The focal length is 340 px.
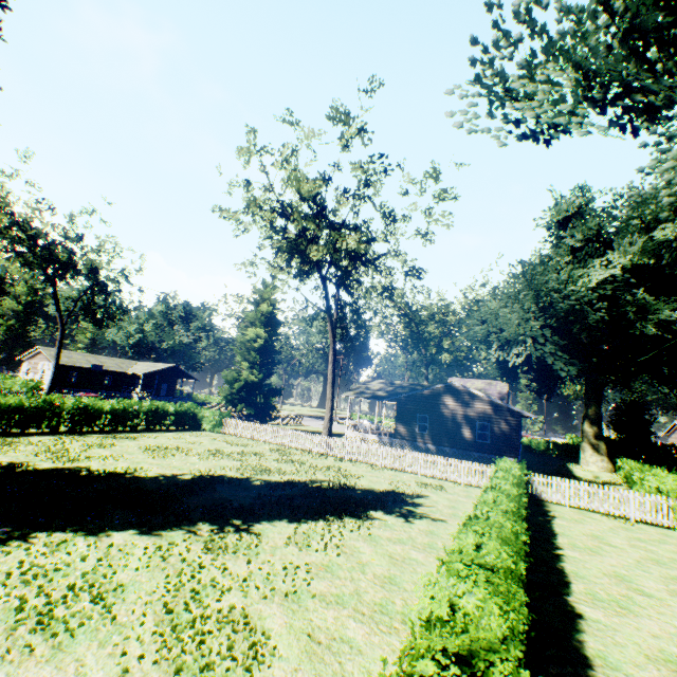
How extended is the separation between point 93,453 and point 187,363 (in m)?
62.7

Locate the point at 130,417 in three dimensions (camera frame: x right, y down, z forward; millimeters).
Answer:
(-15352, 5820, 25000)

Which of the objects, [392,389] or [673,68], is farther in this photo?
[392,389]

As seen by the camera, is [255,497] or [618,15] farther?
[255,497]

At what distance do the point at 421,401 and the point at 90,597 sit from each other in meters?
27.4

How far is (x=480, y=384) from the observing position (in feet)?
224

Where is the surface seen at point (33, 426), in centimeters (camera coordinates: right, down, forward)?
(-1789, 518, 1984)

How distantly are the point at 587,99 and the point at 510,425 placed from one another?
24.6 metres

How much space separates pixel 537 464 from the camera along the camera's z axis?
32.5 metres

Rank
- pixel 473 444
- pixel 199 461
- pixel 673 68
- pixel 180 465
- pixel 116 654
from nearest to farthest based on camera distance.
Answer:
pixel 116 654 < pixel 673 68 < pixel 180 465 < pixel 199 461 < pixel 473 444

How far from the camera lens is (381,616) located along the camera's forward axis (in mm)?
6559

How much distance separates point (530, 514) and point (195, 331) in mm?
75375

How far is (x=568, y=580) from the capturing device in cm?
903

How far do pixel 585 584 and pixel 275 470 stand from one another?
1325 cm

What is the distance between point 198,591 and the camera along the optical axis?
6.57 metres

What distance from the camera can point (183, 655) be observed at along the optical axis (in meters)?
5.07

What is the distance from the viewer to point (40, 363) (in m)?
50.5

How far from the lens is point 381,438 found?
3184cm

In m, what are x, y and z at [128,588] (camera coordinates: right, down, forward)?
(-4.03, 4.80, 6.49)

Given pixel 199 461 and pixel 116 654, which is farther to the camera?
pixel 199 461

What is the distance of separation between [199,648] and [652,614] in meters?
9.86

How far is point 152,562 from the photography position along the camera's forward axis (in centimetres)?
752

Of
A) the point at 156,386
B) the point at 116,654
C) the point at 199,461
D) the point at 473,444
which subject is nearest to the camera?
the point at 116,654
